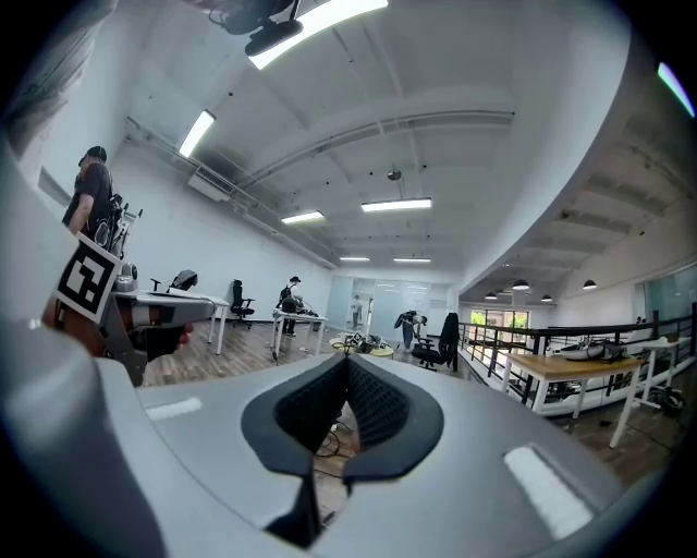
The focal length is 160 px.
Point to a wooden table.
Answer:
(588, 365)

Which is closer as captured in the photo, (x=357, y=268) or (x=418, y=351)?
(x=418, y=351)

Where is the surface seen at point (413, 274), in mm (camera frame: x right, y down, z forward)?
(7113, -95, 16746)

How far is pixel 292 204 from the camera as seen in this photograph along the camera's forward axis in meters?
12.463

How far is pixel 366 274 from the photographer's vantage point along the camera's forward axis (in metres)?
18.652

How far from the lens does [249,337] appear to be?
9.122 m

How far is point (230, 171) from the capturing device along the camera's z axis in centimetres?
814.7

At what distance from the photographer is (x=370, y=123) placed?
502.3 centimetres

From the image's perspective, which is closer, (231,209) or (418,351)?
(418,351)

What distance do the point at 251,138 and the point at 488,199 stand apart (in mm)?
12728

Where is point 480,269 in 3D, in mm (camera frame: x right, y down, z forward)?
(8695, -339, 8912)

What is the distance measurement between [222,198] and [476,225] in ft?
57.184

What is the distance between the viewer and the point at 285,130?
5.635 m

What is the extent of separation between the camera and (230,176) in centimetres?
853.7

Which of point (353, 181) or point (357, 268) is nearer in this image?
point (353, 181)

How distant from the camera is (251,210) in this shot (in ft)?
35.007

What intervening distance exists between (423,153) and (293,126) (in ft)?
19.555

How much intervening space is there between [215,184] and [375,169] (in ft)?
31.567
